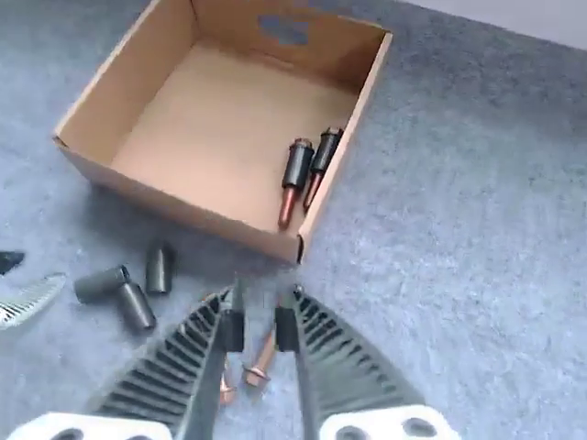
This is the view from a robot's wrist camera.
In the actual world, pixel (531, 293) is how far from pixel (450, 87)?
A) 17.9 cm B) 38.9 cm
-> A
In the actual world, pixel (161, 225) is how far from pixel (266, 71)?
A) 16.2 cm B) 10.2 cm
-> A
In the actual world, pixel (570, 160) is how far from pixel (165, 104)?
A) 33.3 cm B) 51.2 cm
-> A
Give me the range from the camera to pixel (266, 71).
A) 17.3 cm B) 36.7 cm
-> B
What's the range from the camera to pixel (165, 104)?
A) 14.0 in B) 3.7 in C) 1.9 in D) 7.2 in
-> A
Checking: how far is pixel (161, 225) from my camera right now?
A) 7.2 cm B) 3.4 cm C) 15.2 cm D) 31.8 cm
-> D
